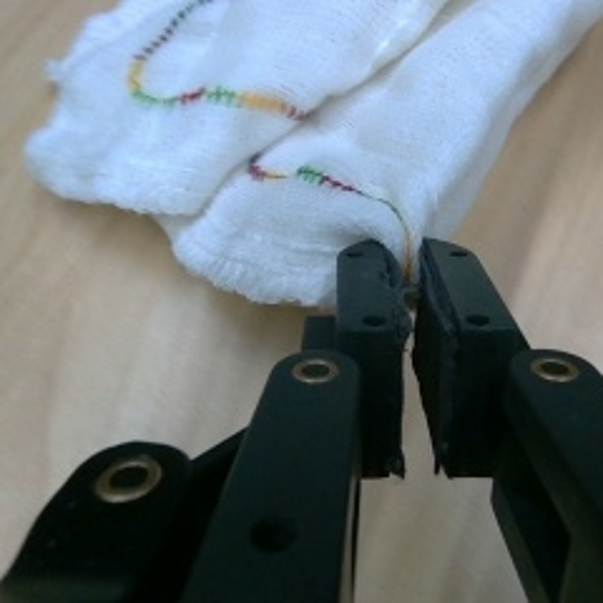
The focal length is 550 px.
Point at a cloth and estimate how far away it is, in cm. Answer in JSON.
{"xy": [363, 169], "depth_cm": 11.8}
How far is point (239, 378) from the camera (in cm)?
13.4
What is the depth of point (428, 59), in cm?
13.3
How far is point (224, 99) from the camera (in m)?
0.125
